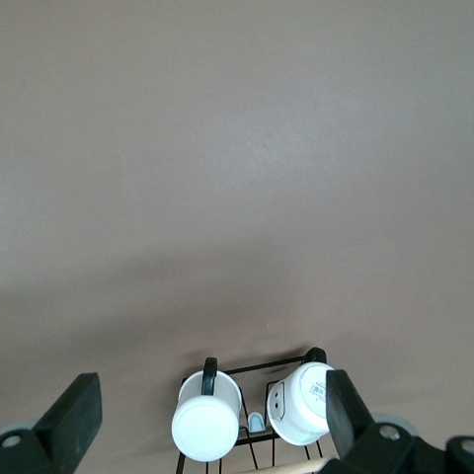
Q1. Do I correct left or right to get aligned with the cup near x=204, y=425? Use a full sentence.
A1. For alignment with the cup near x=204, y=425, the direction of travel is left.

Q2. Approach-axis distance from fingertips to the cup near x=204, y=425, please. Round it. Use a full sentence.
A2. The cup near x=204, y=425 lies ahead of the gripper tips, along the gripper axis, by 29 centimeters.

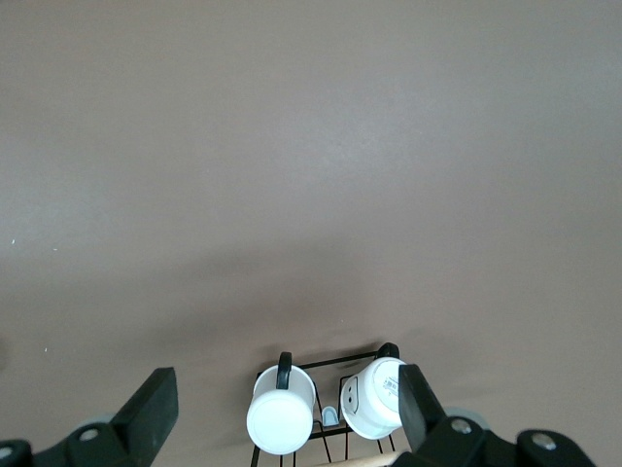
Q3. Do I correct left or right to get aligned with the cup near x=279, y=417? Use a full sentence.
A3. For alignment with the cup near x=279, y=417, the direction of travel is left.

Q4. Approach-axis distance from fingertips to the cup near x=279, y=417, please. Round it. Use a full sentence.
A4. The cup near x=279, y=417 lies ahead of the gripper tips, along the gripper axis, by 29 centimeters.

